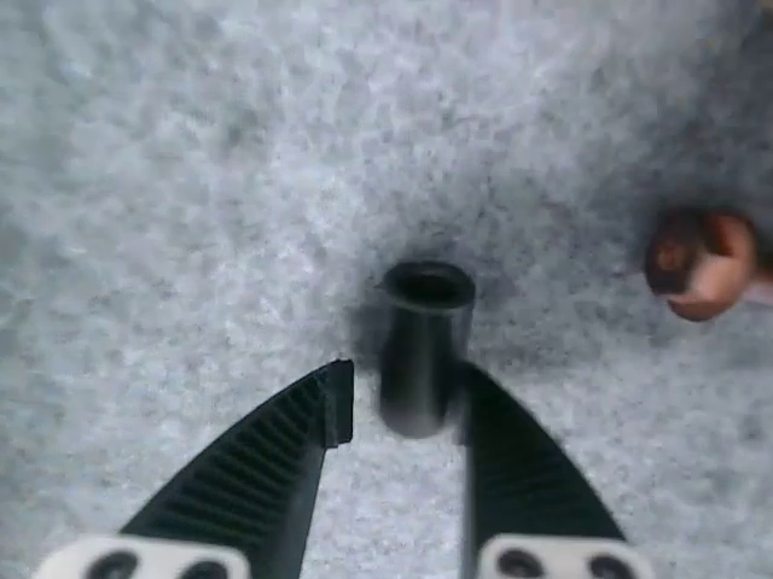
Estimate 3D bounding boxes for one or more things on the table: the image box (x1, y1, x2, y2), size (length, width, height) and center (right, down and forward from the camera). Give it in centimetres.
black cylinder: [378, 262, 476, 439]; [3.7, 1.6, 1.6]; [0.7, 1.3, 11.2] cm

